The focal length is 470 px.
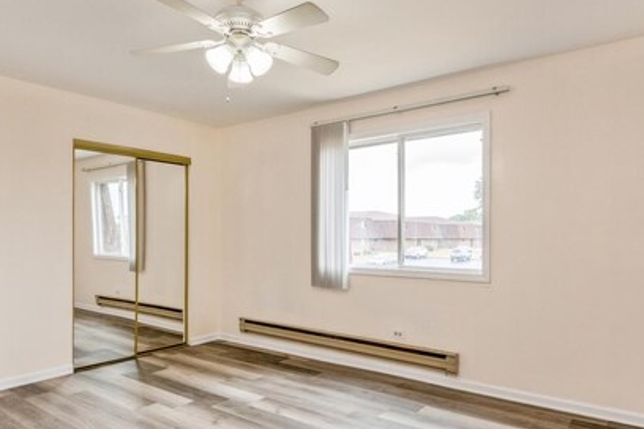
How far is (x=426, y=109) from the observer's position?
4035 mm

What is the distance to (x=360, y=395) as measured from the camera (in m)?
3.62

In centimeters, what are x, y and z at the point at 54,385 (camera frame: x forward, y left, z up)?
(390, 223, -144)

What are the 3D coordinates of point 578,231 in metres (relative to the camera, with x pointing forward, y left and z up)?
(3.24, -1.82, -0.12)

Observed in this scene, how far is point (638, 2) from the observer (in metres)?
2.62

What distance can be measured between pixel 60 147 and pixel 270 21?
2.95 metres

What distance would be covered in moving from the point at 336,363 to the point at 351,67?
2.74 metres

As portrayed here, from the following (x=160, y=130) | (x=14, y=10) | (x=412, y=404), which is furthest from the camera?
(x=160, y=130)

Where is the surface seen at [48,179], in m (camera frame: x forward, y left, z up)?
(4.21, 2.40, 0.30)

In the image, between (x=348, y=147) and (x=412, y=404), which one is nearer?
(x=412, y=404)

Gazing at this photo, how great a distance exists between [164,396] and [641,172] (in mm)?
3788

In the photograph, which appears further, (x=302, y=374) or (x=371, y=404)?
(x=302, y=374)

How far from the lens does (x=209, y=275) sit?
18.3ft

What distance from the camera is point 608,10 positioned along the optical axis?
8.90 ft

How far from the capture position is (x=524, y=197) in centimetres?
349

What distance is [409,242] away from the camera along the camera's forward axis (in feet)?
13.8

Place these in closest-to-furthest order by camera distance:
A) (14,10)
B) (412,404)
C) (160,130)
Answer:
(14,10), (412,404), (160,130)

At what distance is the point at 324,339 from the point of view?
4585 mm

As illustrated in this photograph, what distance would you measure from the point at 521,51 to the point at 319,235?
237cm

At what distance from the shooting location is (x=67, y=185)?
14.2ft

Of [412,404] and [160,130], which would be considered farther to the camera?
[160,130]

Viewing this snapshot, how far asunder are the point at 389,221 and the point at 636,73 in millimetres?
2176

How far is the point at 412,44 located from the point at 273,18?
1.33 m
